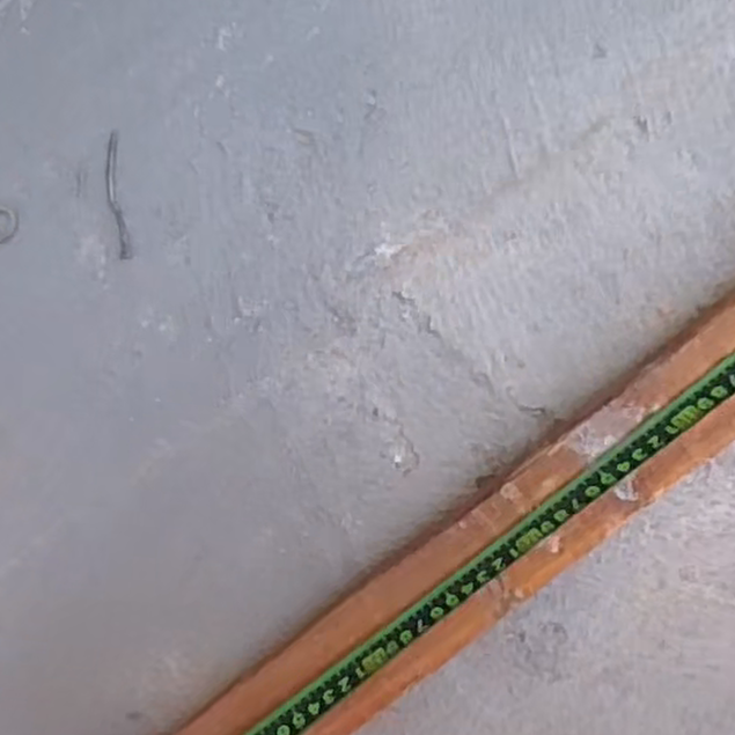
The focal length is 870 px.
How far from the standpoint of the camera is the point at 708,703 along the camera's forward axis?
1.562 feet

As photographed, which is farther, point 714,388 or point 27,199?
point 27,199

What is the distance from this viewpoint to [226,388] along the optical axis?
19.95 inches

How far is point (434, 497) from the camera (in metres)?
0.494

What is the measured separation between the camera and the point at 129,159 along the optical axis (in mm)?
520

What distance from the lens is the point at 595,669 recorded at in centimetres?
48.1

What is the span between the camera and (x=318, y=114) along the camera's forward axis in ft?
1.695

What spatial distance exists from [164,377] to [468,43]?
26.0cm

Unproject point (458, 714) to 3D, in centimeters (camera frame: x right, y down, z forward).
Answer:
(5.2, 19.8, 48.3)

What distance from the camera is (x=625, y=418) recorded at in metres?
0.454

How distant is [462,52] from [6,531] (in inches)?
15.25

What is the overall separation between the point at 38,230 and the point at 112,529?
18.4 cm

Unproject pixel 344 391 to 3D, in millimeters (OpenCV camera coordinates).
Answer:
(-14, 15, 503)

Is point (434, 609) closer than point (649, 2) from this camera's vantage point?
Yes

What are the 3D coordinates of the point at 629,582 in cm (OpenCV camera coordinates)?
(14.6, 12.1, 48.5)

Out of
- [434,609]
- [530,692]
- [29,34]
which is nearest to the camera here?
[434,609]

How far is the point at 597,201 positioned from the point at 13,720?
1.497 feet

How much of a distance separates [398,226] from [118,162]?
17.2cm

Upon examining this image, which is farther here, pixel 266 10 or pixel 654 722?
pixel 266 10

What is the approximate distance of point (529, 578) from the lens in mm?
450

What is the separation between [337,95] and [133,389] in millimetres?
210

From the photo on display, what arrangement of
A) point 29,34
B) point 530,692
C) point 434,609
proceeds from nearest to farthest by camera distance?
point 434,609 < point 530,692 < point 29,34

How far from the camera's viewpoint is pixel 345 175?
1.683ft
